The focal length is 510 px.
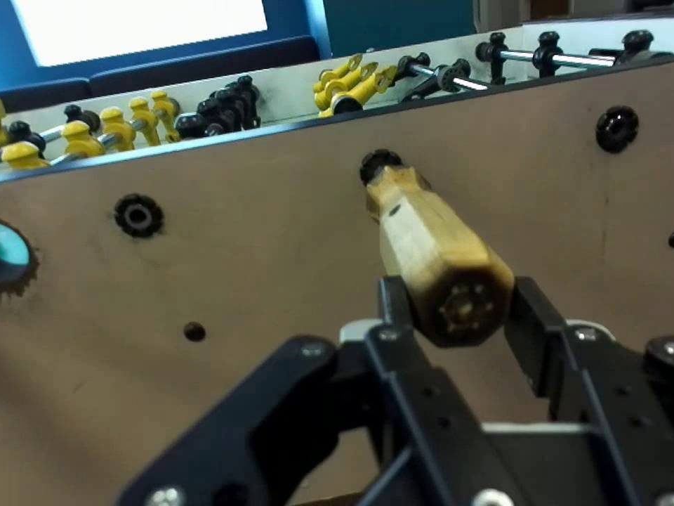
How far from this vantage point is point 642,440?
0.268ft

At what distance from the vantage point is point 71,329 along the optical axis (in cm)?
33.5

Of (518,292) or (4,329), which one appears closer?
(518,292)

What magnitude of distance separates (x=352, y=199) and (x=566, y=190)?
0.138 m

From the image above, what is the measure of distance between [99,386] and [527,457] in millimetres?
330

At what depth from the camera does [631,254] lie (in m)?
0.348

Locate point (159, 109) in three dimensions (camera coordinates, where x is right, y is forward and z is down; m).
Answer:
(-0.294, 0.871, -0.237)

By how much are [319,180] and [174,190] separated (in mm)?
84

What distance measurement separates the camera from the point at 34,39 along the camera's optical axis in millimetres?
2938

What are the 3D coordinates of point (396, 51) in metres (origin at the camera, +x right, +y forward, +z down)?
(0.105, 0.907, -0.355)

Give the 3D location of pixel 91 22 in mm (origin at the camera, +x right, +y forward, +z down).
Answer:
(-1354, 2924, -1274)

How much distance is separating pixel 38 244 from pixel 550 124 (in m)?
0.314

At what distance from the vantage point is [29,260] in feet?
1.041

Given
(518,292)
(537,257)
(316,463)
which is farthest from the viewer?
(537,257)

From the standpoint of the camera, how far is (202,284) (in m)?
0.329

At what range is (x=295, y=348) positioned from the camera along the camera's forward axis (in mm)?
120

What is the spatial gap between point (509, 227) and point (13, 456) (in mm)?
374

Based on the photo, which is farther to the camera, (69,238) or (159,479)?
(69,238)

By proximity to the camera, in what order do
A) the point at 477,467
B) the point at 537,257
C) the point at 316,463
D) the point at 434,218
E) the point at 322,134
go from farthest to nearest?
the point at 537,257 → the point at 322,134 → the point at 434,218 → the point at 316,463 → the point at 477,467

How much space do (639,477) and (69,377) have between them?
1.166 feet

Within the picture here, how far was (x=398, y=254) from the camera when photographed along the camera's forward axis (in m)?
0.173

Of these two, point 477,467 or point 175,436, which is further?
point 175,436

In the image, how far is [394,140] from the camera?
30.4 cm
